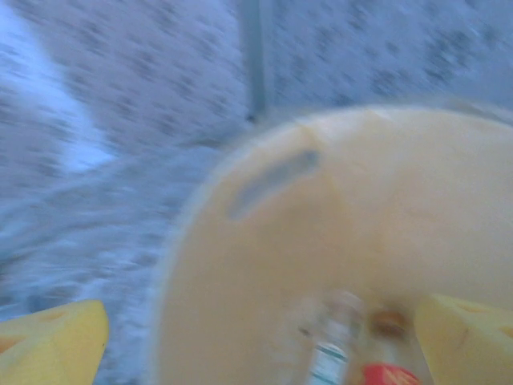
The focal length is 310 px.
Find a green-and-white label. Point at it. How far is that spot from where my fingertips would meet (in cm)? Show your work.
Where the fingertips would meet: pixel (261, 311), depth ~ 9.3 cm
Green-and-white label: pixel (329, 368), depth ~ 35.0 cm
Ahead = object depth - fingertip depth = 35.0 - 9.3 = 25.7 cm
Right of the fingertips ~ 7.9 cm
Down from the fingertips ~ 16.2 cm
Straight-line distance = sqrt(ahead**2 + right**2 + down**2) = sqrt(25.7**2 + 7.9**2 + 16.2**2) = 31.4 cm
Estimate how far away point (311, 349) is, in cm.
37.8
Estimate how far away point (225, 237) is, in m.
0.209
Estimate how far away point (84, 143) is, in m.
0.583
